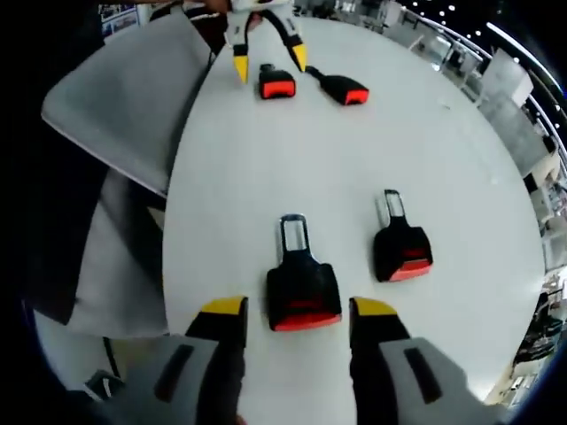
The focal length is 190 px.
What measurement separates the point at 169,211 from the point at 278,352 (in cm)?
15.8

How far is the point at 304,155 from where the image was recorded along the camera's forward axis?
0.19 meters

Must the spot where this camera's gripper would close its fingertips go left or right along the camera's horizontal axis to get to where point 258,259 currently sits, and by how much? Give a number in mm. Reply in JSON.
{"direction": "left", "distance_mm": 29}

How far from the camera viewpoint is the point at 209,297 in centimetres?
12.9

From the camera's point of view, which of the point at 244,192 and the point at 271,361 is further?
the point at 244,192

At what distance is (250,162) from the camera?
180mm

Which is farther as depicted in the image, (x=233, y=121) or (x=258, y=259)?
(x=233, y=121)

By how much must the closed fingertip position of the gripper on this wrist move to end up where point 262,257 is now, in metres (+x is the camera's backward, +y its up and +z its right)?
(-0.020, 0.030, -0.025)

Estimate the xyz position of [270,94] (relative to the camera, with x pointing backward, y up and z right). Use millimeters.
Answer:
(-213, 165, -25)

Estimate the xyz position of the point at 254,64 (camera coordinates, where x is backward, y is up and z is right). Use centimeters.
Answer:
(-28.8, 31.6, -7.2)

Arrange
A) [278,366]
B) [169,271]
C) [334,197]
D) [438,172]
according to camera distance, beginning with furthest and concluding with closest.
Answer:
[438,172] → [334,197] → [169,271] → [278,366]

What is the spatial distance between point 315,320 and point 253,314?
0.164ft

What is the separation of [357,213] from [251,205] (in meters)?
0.10

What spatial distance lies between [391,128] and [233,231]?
251 mm

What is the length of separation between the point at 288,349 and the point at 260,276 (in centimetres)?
6.3

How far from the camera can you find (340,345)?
12.0 centimetres

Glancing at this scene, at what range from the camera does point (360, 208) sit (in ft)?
0.55

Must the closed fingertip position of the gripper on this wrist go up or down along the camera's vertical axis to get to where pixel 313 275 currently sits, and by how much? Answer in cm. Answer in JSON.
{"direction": "up", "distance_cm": 2.3}

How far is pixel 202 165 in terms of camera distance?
177 millimetres

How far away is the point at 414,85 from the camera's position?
1.097 ft

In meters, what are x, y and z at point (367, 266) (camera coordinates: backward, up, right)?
(-0.147, -0.043, 0.066)

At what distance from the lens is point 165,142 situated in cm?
18.9

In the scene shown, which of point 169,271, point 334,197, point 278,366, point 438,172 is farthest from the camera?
point 438,172

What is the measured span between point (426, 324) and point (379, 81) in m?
0.44

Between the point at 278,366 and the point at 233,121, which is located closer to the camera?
the point at 278,366

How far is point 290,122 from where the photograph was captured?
20.9cm

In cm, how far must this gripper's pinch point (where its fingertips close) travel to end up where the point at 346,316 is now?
4.6
